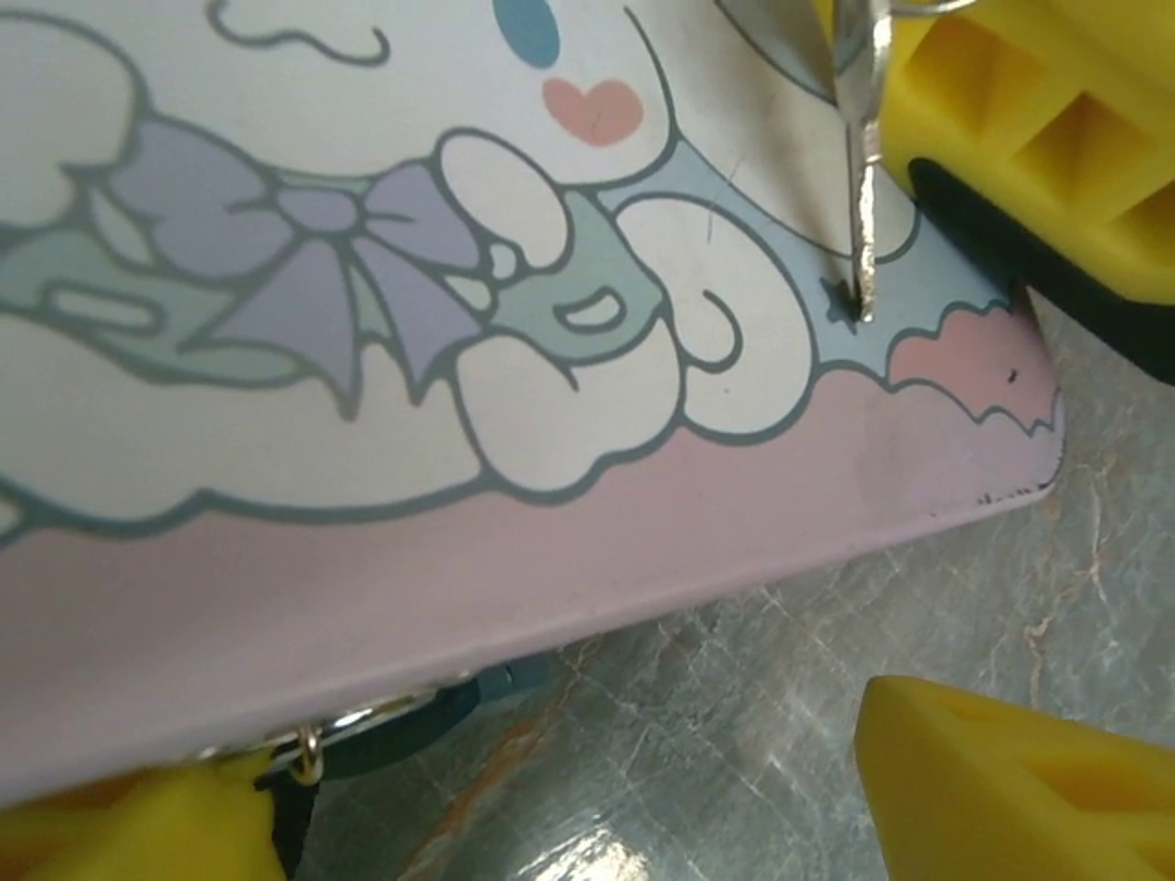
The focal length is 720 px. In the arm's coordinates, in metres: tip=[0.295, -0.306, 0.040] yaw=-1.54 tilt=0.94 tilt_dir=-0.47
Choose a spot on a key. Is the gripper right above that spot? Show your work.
Key: at (860, 184)
Where the gripper would land: (494, 707)
Offset right in the image ≈ -0.003 m
Offset up in the image ≈ 0.045 m
Image right, in the arm's axes = (cos(yaw), sin(yaw)) = (cos(-1.54), sin(-1.54)) = (0.031, -1.000)
Image up, in the arm's axes = (-sin(yaw), cos(yaw)) = (1.000, 0.031)
Move = offset right × image right + offset up × image up = -0.003 × (0.031, -1.000) + 0.045 × (1.000, 0.031) = (0.045, 0.004) m
New position = tip + move = (0.295, -0.306) + (0.045, 0.004) = (0.340, -0.302) m
Length of the move = √(0.045² + 0.004²) = 0.045 m
Lined up (within 0.02 m)? 0.045 ≥ 0.02, so no
